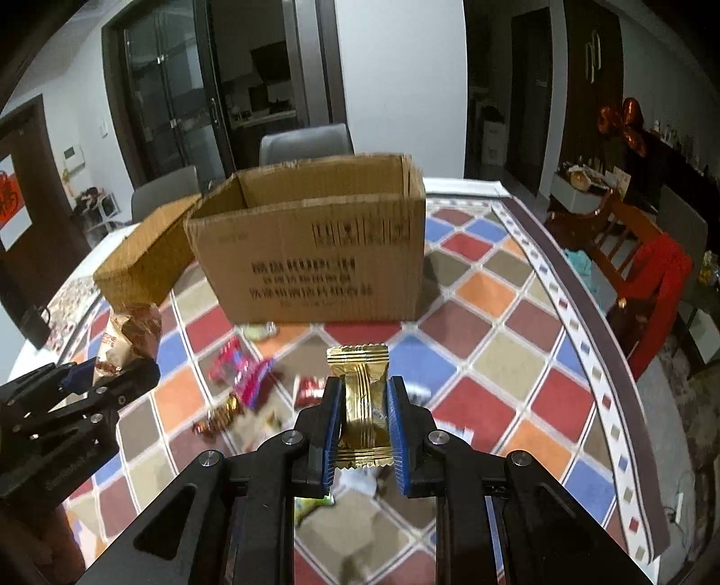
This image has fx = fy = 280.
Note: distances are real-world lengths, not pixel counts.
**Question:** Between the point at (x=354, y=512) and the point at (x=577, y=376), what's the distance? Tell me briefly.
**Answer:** Roughly 265 mm in a straight line.

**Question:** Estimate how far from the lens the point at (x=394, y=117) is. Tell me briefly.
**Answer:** It's about 1100 mm away.

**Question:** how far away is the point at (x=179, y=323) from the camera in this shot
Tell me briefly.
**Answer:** Its depth is about 341 mm.

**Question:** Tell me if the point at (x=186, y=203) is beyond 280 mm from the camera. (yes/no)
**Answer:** yes

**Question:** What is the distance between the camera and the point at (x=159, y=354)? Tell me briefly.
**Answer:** Depth: 302 mm.

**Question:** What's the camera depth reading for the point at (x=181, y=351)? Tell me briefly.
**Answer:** The point at (x=181, y=351) sits about 304 mm away.

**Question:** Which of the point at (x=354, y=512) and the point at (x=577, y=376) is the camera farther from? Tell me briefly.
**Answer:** My answer is the point at (x=577, y=376).

